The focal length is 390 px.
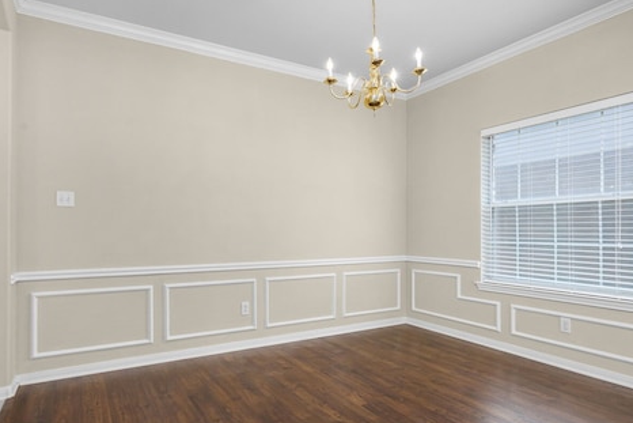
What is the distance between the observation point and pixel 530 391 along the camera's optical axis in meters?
2.96

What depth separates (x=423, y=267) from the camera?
4719 millimetres

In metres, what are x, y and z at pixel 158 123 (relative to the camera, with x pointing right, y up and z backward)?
(-1.38, 0.76, -3.29)

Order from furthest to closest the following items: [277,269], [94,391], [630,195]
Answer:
[277,269], [630,195], [94,391]

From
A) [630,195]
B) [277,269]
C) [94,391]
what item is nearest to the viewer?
[94,391]

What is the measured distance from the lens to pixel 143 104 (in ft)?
10.6

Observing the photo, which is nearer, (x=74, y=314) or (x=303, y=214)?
(x=74, y=314)

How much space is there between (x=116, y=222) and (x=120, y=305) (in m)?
0.68

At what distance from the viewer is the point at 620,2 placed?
3224mm

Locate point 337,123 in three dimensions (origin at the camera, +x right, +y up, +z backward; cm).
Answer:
(21, 97, -444)

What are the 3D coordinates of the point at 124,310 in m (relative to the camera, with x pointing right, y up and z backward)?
(-1.60, -0.82, -3.06)

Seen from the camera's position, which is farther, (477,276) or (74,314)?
(477,276)

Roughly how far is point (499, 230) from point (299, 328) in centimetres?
223

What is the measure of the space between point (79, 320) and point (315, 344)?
7.10 feet

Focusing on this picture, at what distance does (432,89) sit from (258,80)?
80.2 inches

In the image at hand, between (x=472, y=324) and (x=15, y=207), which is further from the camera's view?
(x=472, y=324)

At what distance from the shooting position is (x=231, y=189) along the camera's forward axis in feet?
12.0

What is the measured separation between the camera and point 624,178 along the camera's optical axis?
326 cm

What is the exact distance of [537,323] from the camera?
3662 mm

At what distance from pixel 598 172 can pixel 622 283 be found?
34.7 inches

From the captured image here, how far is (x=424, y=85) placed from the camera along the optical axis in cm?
473

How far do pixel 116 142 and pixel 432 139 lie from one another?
3.35m

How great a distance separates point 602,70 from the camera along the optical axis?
3.36 metres
